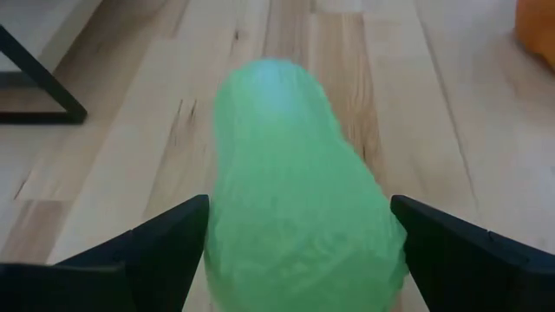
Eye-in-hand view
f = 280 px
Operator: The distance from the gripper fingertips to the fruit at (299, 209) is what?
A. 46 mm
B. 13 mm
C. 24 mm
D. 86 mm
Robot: C
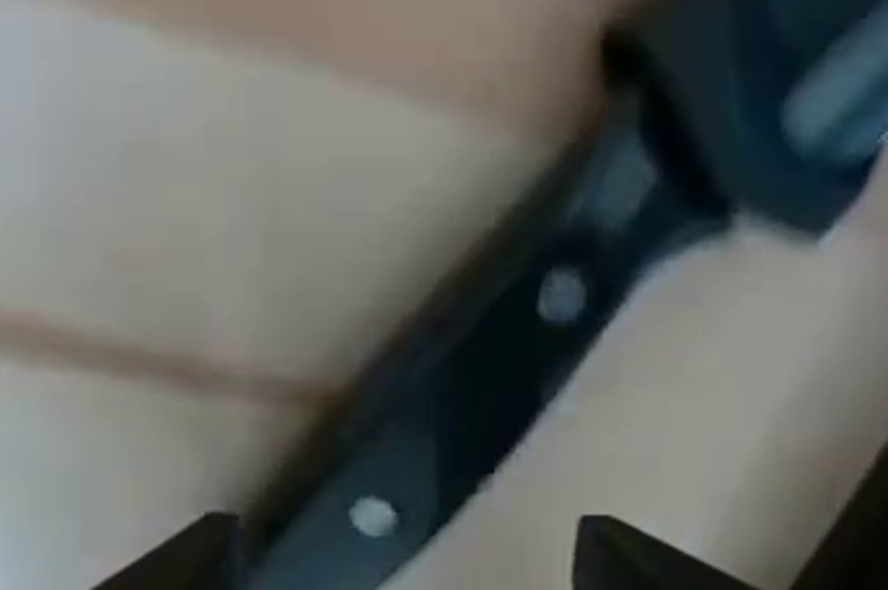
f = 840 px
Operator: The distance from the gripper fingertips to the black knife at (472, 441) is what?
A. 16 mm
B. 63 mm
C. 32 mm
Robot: A
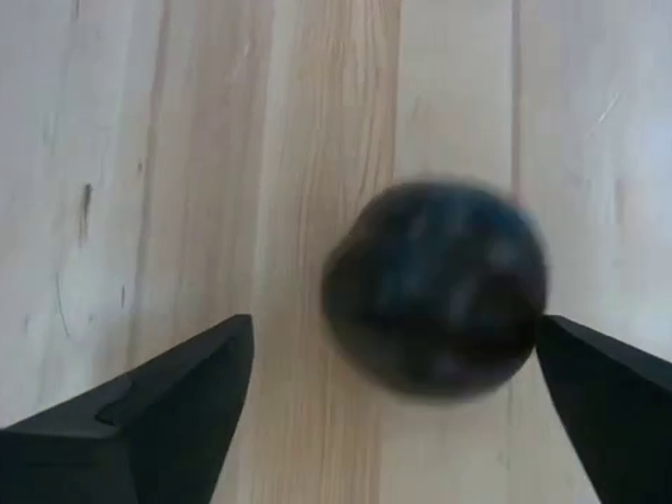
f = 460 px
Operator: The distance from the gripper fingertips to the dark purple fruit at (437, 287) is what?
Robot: 16 mm
